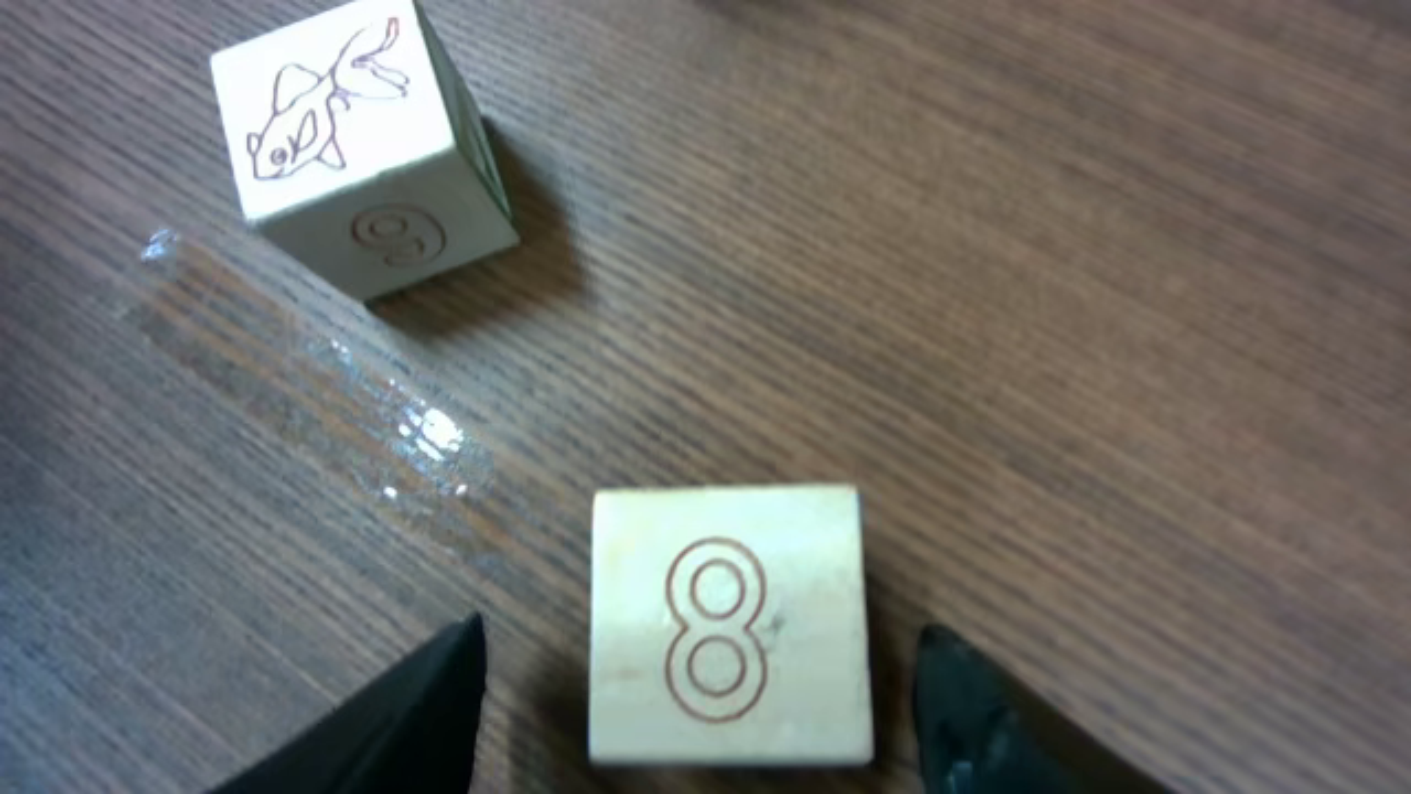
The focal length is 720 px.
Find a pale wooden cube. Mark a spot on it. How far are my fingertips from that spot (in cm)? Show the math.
Where the fingertips would meet: pixel (697, 658), depth: about 9.5 cm
Pale wooden cube: pixel (728, 682), depth: about 7.6 cm
Forward = object depth - fingertip depth = 7.6 - 9.5 = -1.9 cm
Right of the fingertips: about 0.3 cm
Down from the fingertips: about -0.4 cm
Total distance = sqrt(forward^2 + right^2 + down^2) = sqrt((-1.9)^2 + 0.3^2 + (-0.4)^2) = 2.0 cm
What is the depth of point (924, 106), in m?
0.124
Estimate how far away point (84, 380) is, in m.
0.123
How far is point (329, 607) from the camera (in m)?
0.110
